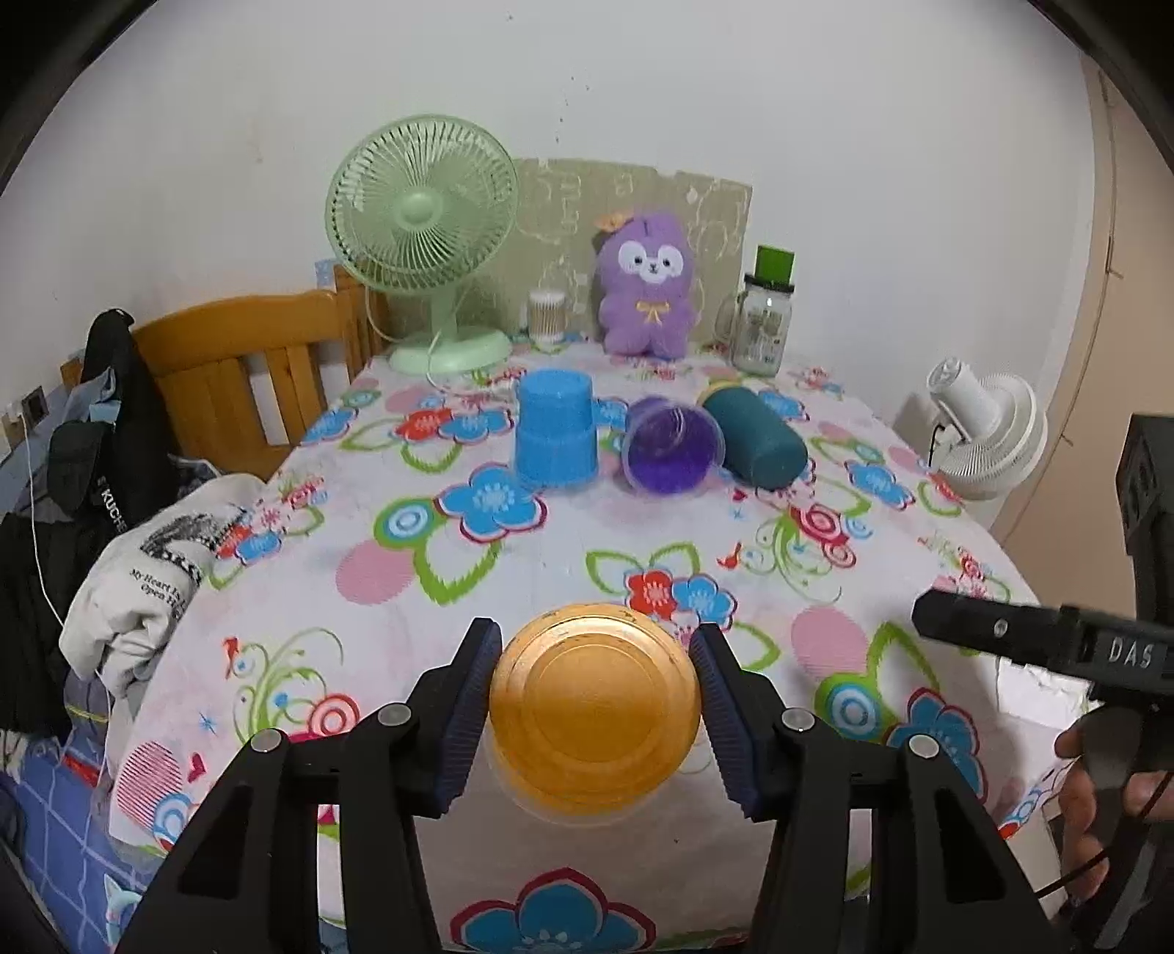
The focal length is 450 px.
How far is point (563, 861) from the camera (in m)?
0.147
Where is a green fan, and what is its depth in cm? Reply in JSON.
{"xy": [422, 203], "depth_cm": 36.2}
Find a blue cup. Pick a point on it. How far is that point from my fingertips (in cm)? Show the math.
Where the fingertips would meet: at (590, 629), depth ≈ 13.1 cm
Blue cup: at (556, 448), depth ≈ 32.3 cm
Forward = object depth - fingertip depth = 32.3 - 13.1 = 19.2 cm
Right of the fingertips ≈ -2.4 cm
Down from the fingertips ≈ -8.0 cm
Distance = √(forward² + right² + down²) = √(19.2² + (-2.4)² + (-8.0)²) = 20.9 cm
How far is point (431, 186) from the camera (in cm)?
35.8
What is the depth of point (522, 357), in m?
0.588
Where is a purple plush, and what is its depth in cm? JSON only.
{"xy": [646, 263], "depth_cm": 55.1}
